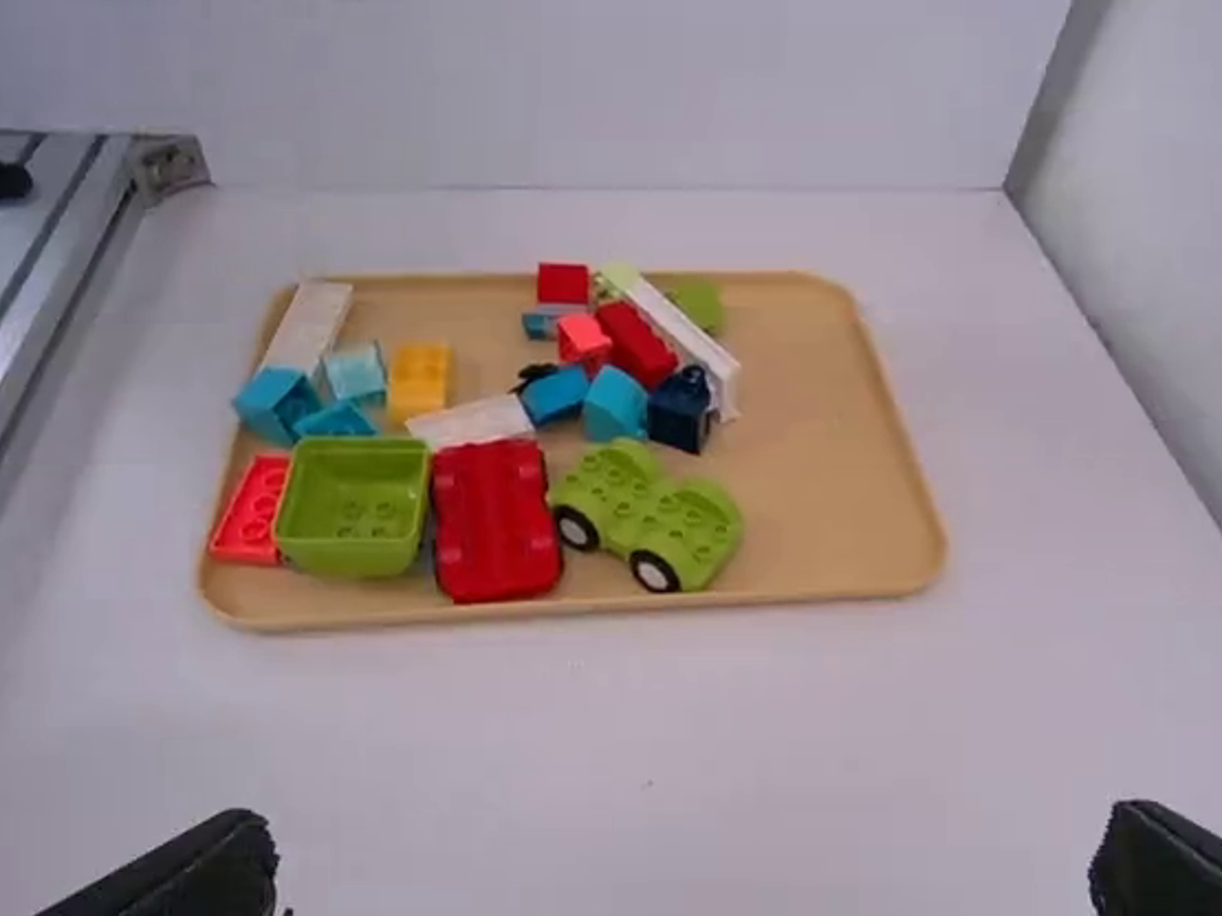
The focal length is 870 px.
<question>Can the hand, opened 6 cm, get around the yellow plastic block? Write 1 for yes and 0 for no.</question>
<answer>1</answer>
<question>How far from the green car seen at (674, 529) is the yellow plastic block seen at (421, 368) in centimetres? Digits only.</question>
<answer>18.6</answer>
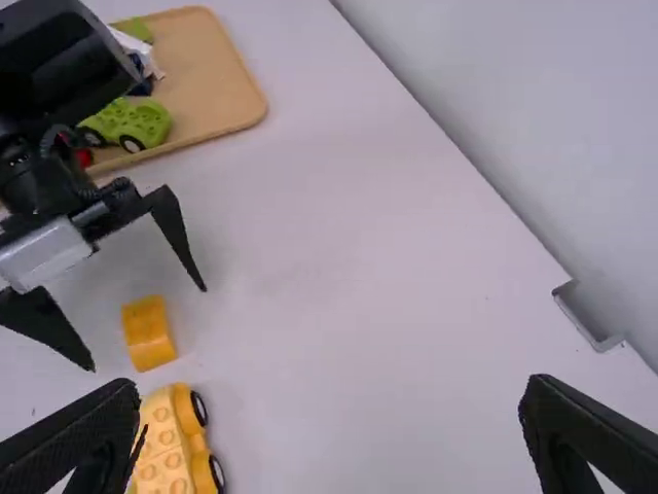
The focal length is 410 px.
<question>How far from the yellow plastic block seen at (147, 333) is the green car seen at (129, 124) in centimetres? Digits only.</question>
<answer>24.8</answer>
